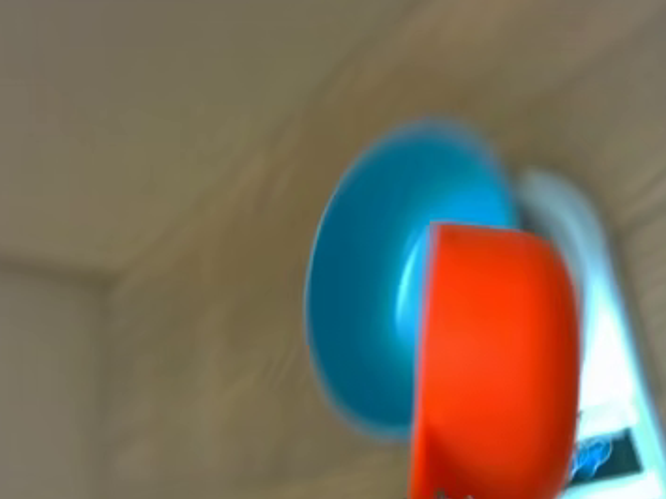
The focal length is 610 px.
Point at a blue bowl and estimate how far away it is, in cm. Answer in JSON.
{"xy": [426, 179], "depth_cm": 36.4}
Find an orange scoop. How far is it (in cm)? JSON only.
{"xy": [498, 353], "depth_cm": 9.7}
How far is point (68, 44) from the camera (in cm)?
51.3
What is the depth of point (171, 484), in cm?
73.0
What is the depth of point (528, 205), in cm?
35.1
